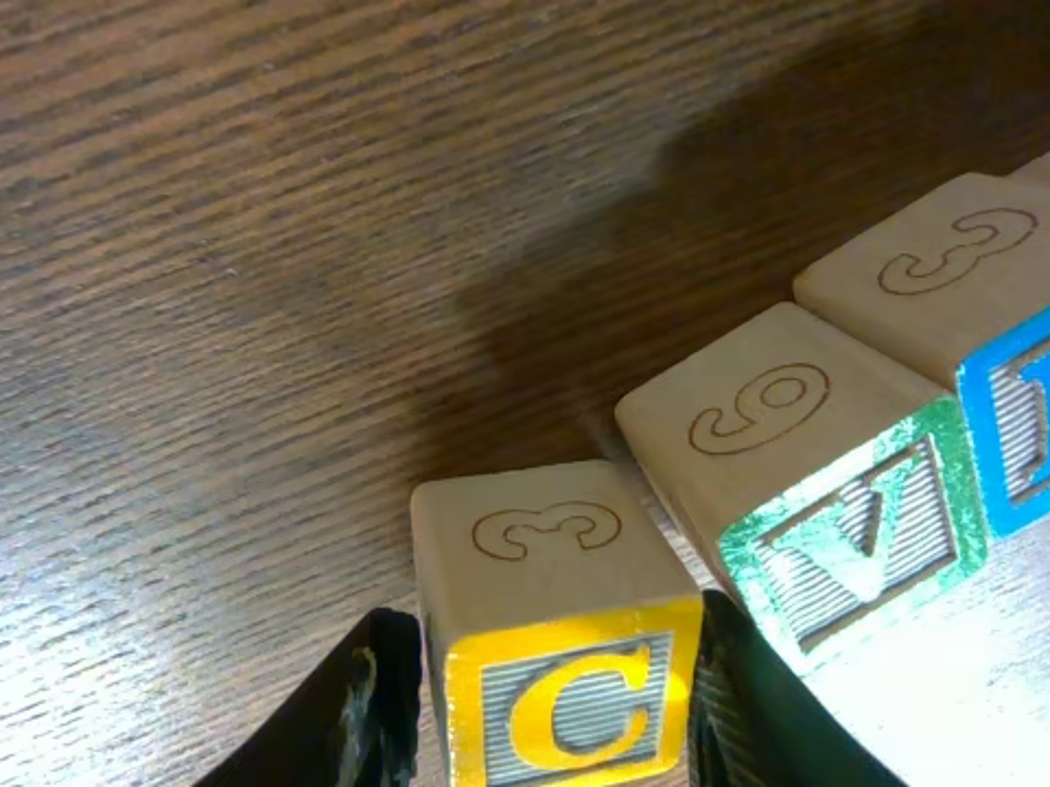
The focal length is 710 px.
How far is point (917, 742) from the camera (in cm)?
16.2
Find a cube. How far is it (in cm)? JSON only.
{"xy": [797, 438], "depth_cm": 7.9}
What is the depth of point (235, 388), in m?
0.09
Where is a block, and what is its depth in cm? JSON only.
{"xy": [1024, 285], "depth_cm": 7.6}
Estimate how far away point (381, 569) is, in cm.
10.3
